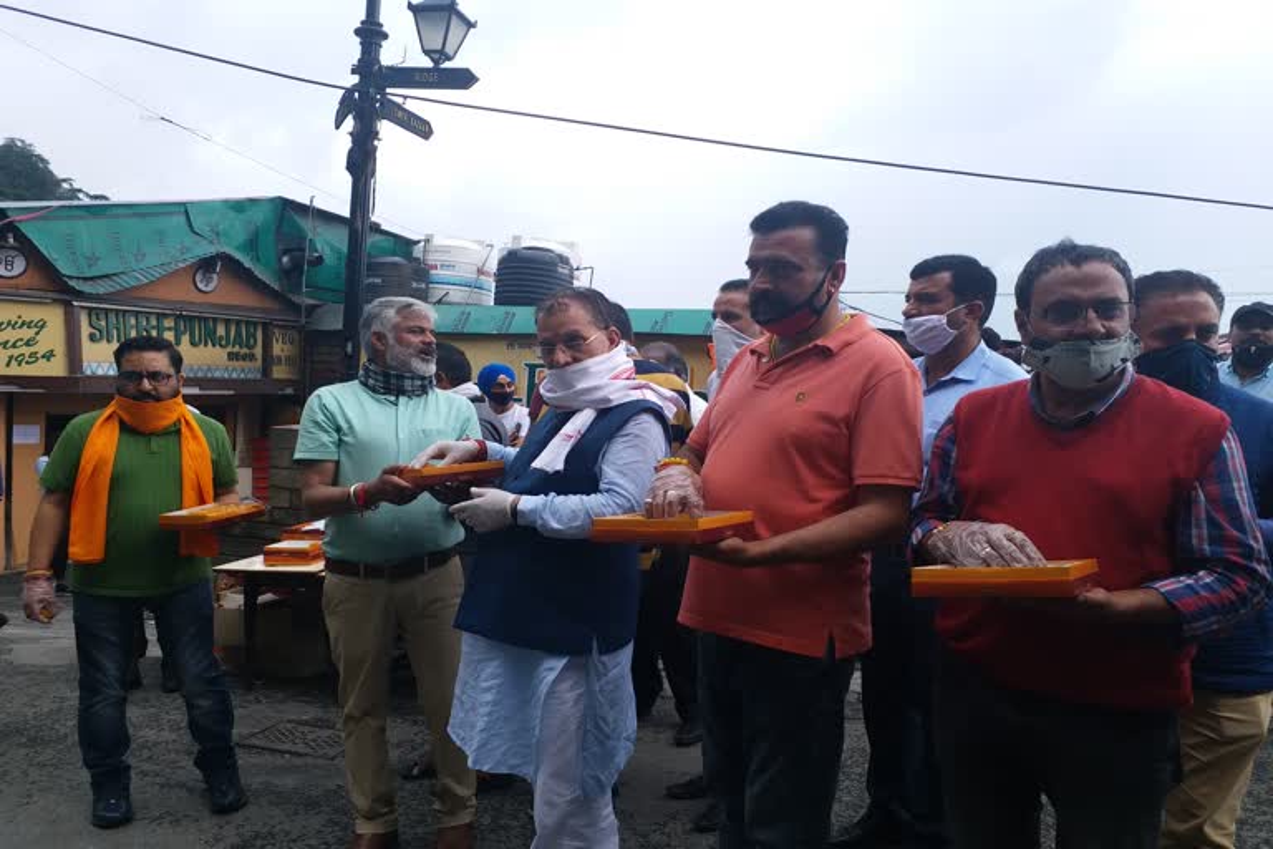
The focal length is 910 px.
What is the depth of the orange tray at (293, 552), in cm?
553.5
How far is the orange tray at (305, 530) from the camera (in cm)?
606.2
